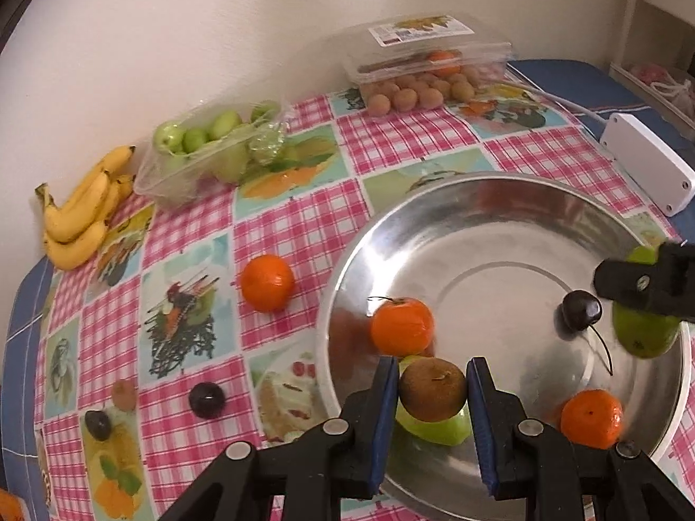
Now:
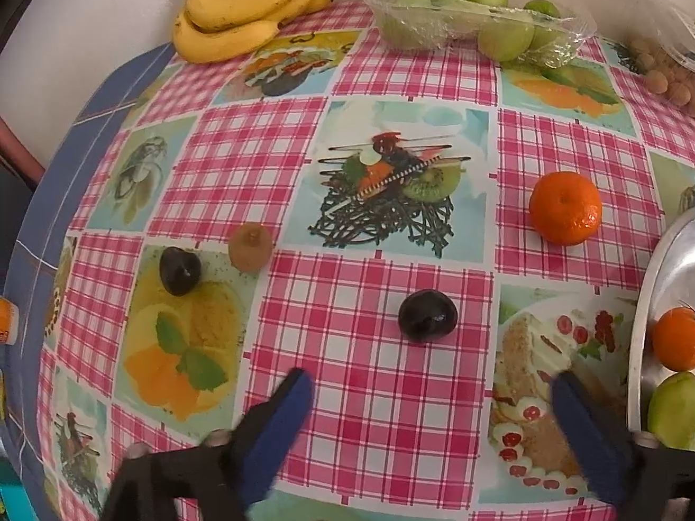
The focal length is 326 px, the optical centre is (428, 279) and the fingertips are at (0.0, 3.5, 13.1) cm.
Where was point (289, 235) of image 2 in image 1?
[142, 379]
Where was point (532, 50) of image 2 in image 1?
[248, 161]
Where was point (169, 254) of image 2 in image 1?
[88, 417]
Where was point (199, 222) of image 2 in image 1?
[101, 390]
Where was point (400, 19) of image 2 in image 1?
[157, 194]
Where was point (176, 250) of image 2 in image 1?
[92, 413]
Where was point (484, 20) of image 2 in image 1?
[203, 164]
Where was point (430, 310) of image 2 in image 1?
[199, 396]
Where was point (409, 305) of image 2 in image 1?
[190, 398]
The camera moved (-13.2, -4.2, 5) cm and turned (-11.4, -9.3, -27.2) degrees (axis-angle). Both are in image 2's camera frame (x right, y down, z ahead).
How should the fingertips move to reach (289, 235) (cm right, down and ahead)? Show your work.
In image 1: (142, 379)
Lens distortion: too large to triangulate
Depth ≈ 17.3 cm
Right of the camera ≈ -8.0 cm
Down from the camera ≈ -2.5 cm
Offset = (right, down, depth) - fingertips = (-8.0, -2.5, 17.3) - (0.0, 3.5, 13.1) = (-8.0, -6.0, 4.2) cm
Is that point where the fingertips would close? no
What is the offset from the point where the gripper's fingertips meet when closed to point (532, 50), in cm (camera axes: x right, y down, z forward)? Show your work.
In image 1: (248, 161)
Lens distortion: too large to triangulate
Depth ≈ 20.0 cm
Right of the camera ≈ 8.2 cm
Down from the camera ≈ -18.1 cm
Offset = (right, down, depth) - fingertips = (8.2, -18.1, 20.0) - (0.0, 3.5, 13.1) = (8.2, -21.6, 6.9) cm
Is that point where the fingertips would close? no
